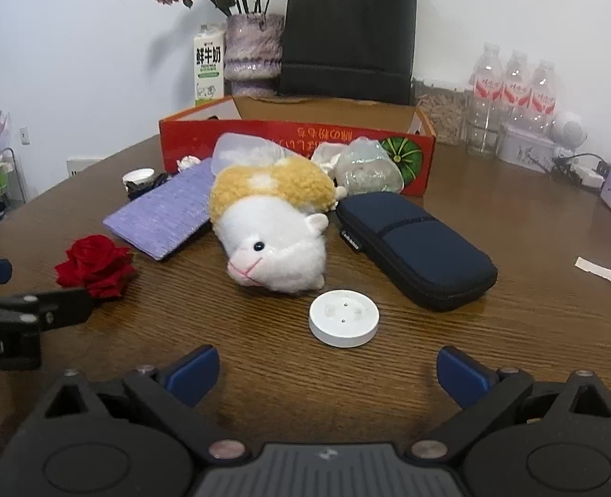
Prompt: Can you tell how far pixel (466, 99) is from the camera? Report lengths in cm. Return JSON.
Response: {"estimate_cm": 54.4}

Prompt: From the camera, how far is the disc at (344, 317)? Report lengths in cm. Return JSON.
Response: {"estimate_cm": 19.4}

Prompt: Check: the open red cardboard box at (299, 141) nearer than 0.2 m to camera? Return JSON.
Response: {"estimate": false}

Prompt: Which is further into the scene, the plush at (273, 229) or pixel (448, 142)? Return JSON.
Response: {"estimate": "pixel (448, 142)"}

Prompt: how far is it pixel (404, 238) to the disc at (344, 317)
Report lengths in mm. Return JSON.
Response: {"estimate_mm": 79}

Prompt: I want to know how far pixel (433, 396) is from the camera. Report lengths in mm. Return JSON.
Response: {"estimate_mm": 155}

